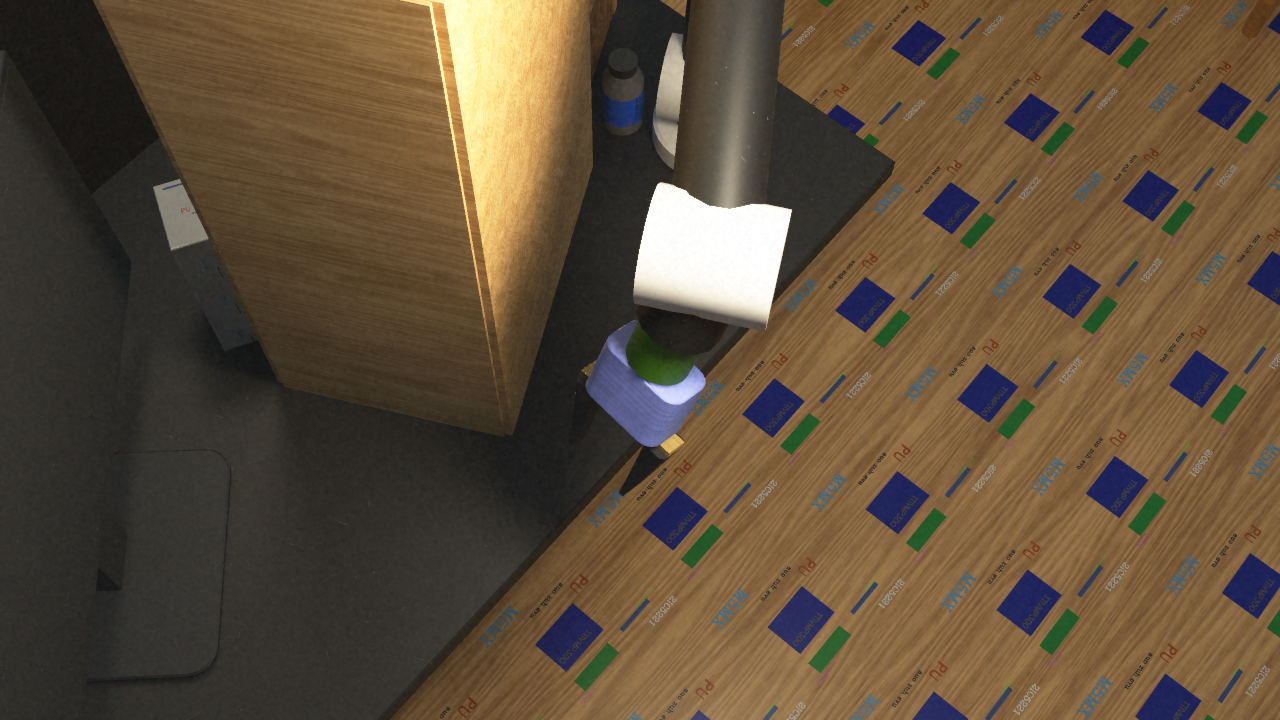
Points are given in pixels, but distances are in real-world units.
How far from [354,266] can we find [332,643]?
37.8 centimetres

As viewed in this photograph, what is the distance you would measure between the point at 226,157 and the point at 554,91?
1.006 ft

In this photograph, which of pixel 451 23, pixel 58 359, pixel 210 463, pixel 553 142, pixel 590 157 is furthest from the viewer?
pixel 590 157

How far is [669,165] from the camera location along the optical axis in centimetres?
158.7

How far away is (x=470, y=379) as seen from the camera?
4.429 feet

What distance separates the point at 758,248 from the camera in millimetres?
1018

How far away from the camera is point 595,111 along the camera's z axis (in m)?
1.624

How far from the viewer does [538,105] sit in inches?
48.06

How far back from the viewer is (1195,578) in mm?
2039

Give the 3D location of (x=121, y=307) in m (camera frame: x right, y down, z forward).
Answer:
(-0.476, -0.048, 1.376)

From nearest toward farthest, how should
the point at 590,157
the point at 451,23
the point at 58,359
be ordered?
the point at 451,23 < the point at 58,359 < the point at 590,157

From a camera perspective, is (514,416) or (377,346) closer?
(377,346)

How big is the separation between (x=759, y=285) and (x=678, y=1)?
1.522 metres

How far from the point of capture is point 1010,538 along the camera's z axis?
2059 millimetres

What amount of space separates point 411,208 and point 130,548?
0.517m

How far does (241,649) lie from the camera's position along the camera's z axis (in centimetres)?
136.5

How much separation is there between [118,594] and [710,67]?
0.747m

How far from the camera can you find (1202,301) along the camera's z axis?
2.222 m

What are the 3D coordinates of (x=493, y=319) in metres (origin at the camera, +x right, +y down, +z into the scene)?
(-0.121, -0.033, 1.235)

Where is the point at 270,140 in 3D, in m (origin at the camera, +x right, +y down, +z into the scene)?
(-0.259, -0.154, 1.051)

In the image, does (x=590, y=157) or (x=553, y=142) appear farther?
(x=590, y=157)

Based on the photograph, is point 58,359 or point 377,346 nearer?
point 58,359

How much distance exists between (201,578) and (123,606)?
7.3cm
